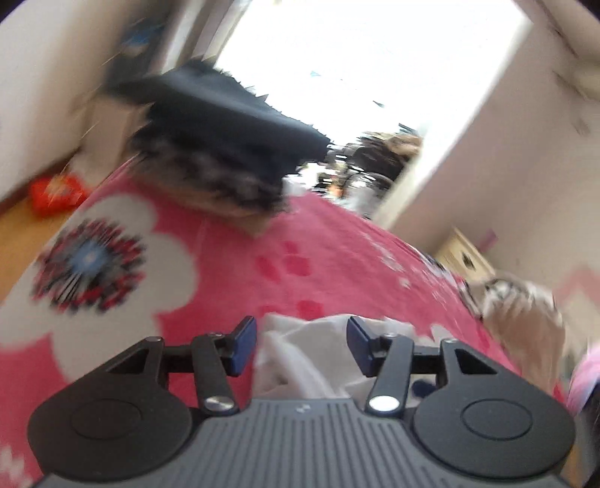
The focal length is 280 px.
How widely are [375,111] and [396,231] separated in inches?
74.68

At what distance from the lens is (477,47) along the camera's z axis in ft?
5.354

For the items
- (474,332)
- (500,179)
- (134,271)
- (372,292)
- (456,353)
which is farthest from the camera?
(500,179)

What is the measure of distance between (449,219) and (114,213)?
197.4 centimetres

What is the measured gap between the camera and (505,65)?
3.870ft

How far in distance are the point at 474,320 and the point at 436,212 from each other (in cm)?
123.5

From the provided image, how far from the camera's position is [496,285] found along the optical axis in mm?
843

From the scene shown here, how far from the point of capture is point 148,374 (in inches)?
2.64

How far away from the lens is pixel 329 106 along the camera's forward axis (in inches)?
114.34

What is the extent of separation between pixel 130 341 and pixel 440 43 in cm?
373.4

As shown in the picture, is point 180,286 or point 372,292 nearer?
point 180,286

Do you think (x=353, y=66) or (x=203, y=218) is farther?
(x=353, y=66)

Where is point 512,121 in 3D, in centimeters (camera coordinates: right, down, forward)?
(150.4, -96.3, 139.3)

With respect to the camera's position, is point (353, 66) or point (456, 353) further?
point (353, 66)

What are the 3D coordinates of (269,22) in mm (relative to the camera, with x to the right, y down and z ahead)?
(-283, -2012, 1760)

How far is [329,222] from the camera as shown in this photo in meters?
0.627

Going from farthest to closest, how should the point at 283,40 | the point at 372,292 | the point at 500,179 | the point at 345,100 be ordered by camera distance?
the point at 345,100 → the point at 283,40 → the point at 500,179 → the point at 372,292

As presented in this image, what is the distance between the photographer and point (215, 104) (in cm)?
29.3

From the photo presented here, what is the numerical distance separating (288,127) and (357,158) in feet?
6.380

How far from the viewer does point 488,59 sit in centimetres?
132.4

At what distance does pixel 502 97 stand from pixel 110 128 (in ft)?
7.746

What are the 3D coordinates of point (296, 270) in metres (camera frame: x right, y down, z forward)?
(-0.008, 0.020, 0.418)

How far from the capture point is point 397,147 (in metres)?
1.915
